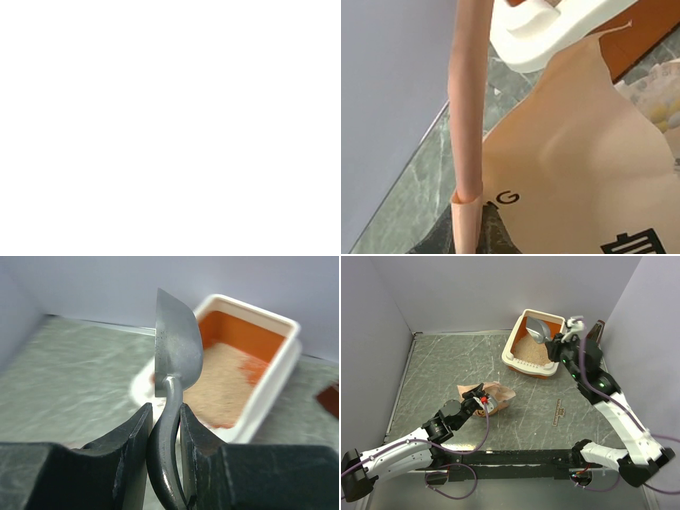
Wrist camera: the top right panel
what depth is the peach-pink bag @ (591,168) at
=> 15.2 cm
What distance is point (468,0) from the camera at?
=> 8.8 cm
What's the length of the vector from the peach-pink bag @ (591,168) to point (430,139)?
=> 54.1 cm
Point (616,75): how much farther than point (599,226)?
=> 30.1 cm
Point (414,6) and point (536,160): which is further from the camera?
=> Point (414,6)
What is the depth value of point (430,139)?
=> 67.3 cm
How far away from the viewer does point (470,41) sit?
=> 9.0 cm
